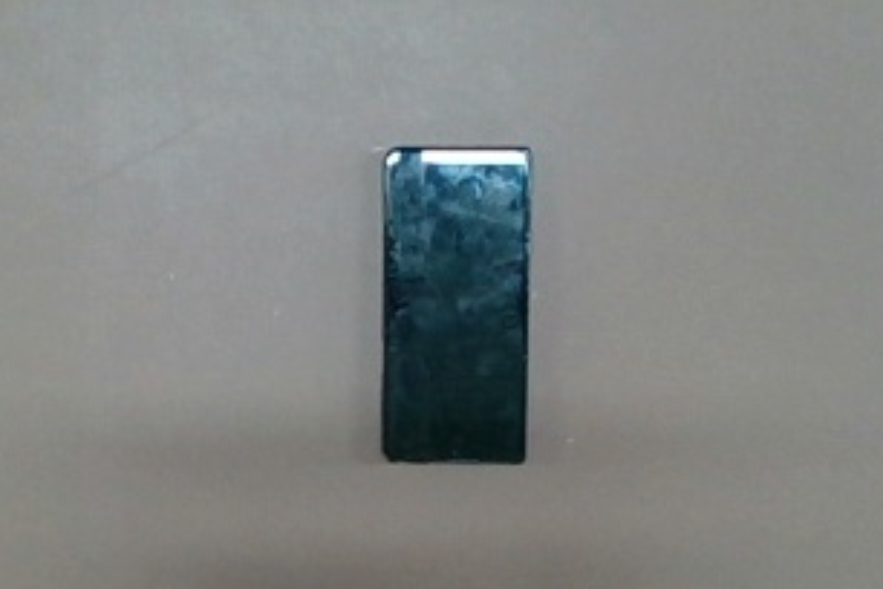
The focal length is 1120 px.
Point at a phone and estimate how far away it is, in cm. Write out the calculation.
Location: (457, 304)
Edge pixels: (455, 151), (455, 463)
Size in pixels = 463 - 151 = 312 px
Actual size ≈ 15.4 cm
Depth = focal length · actual size / size in pixels = 1120 · 15.4 / 312 = 55.3 cm
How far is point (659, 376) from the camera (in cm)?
56.5
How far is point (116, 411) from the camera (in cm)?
56.9
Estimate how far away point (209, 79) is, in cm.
54.8
